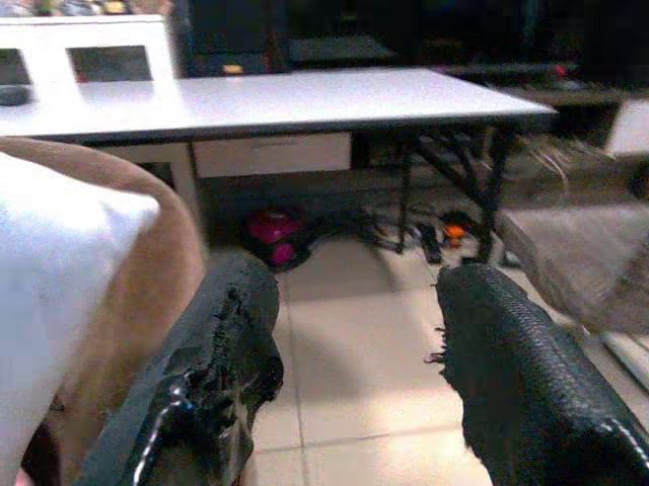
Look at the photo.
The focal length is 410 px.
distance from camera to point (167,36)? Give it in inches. 51.3
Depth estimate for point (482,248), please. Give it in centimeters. 103.8
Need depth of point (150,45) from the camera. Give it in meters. 1.281
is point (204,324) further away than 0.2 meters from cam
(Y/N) N
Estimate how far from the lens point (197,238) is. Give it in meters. 0.523
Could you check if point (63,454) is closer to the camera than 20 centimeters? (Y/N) N
